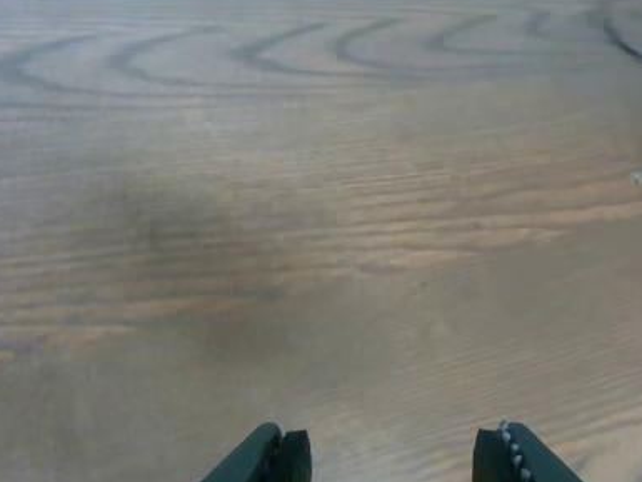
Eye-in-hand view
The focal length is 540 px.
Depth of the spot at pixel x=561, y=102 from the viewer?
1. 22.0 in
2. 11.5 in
1. 22.0 in
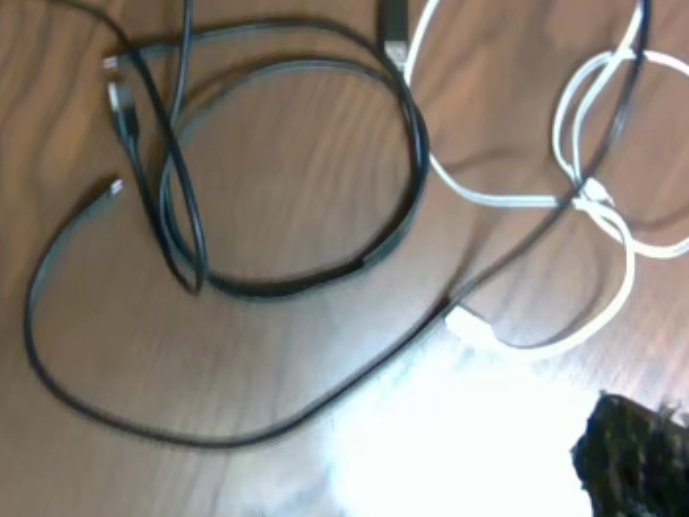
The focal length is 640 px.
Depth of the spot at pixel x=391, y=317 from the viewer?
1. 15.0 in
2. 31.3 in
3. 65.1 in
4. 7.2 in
1. 15.0 in
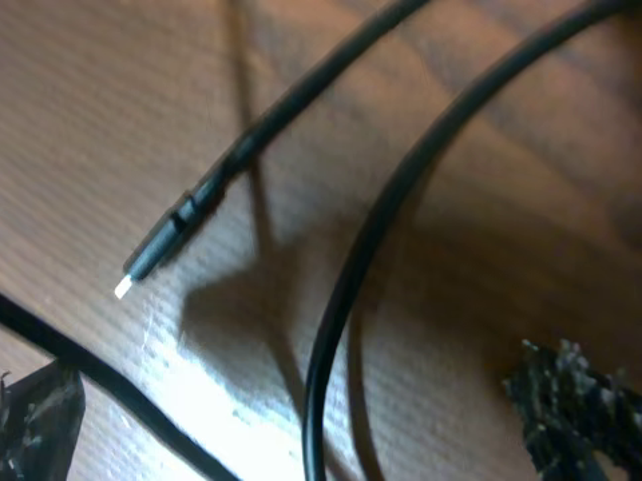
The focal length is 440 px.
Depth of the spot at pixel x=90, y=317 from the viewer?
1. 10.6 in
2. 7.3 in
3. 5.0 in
3. 5.0 in
